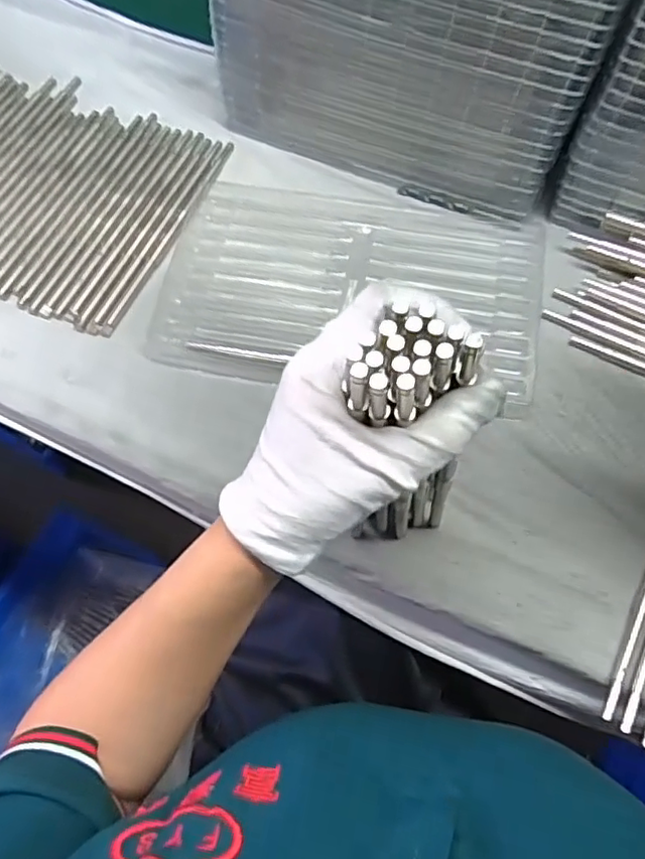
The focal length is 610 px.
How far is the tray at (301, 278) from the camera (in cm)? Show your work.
Endpoints: (164, 272), (539, 323)
Real size ~ 29.5 cm
Size in the image = sqrt((539 - 164)**2 + (323 - 272)**2) = 378 px
Distance = focal length * real size / size in the image = 610 * 29.5 / 378 = 47.6 cm
